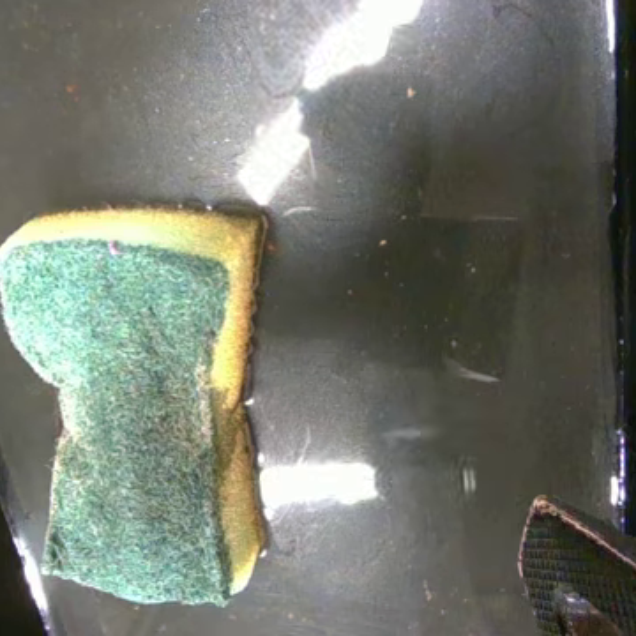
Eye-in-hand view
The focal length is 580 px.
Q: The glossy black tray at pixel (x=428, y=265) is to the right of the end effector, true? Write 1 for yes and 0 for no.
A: 1
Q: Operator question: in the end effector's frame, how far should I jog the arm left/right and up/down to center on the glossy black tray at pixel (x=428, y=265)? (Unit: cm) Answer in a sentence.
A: The sideways and vertical offset from the gripper's axis to the glossy black tray at pixel (x=428, y=265) is 4.2 centimeters right and 2.7 centimeters up.
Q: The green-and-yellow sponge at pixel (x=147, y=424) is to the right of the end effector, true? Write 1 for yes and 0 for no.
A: 0
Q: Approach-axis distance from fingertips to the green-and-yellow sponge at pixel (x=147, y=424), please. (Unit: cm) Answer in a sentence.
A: Projected onto the approach axis, the distance from the fingertips to the green-and-yellow sponge at pixel (x=147, y=424) comes to 3.5 centimeters.
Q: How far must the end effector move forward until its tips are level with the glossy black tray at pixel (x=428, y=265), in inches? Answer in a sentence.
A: The approach depth from the fingertips to the glossy black tray at pixel (x=428, y=265) is about 2.1 inches.
